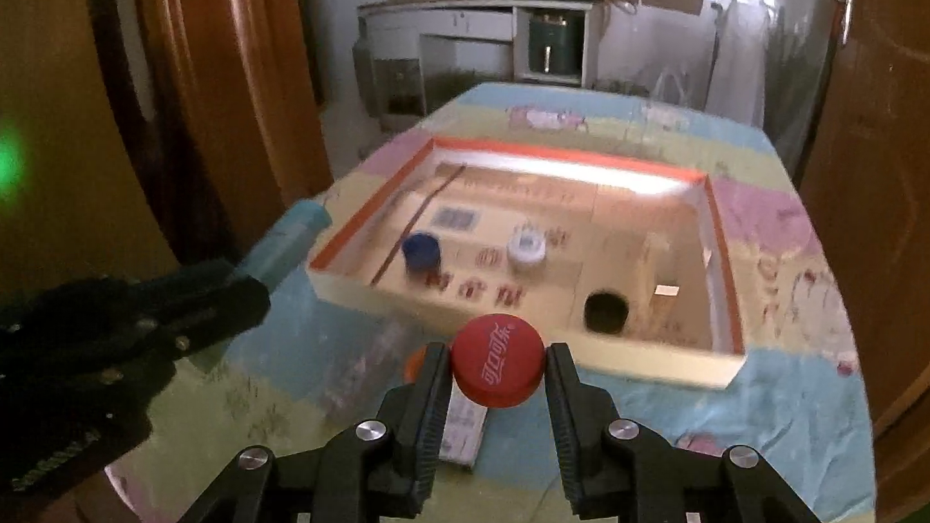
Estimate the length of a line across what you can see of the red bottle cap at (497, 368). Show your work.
True size ≈ 2.9 cm
Opposite edges: (497, 313), (497, 408)
Size in the image = 408 − 313 = 95 px
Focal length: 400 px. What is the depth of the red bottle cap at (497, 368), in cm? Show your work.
Distance from the camera = focal length × true size ÷ size in the image = 400 × 2.9 ÷ 95 = 12.2 cm
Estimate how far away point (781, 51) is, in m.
1.334
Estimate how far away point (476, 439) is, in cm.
19.2
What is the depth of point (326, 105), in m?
2.658
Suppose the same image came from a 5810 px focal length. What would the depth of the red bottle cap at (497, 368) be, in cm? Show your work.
Distance from the camera = focal length × true size ÷ size in the image = 5810 × 2.9 ÷ 95 = 177.4 cm
